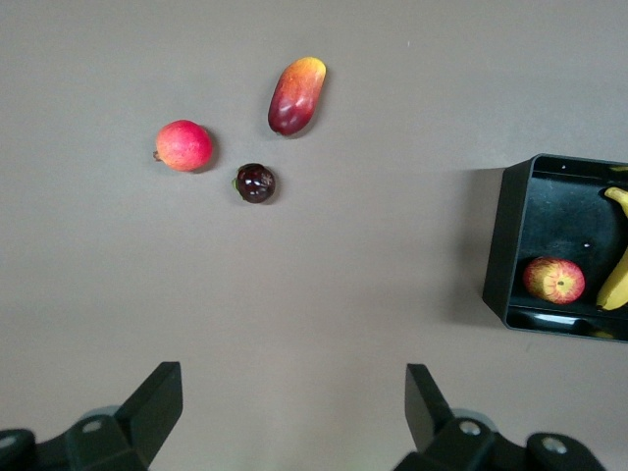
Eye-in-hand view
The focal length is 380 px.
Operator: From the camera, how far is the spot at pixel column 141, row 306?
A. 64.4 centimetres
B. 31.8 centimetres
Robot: A
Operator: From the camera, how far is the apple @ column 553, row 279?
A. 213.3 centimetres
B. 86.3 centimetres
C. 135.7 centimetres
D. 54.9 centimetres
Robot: D
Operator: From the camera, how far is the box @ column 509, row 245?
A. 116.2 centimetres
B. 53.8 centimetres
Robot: B
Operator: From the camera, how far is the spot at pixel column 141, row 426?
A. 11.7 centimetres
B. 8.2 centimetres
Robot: A
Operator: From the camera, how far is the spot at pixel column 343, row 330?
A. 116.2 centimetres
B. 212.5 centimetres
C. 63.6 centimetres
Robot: C
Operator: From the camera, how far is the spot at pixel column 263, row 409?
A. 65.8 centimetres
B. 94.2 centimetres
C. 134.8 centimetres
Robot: A
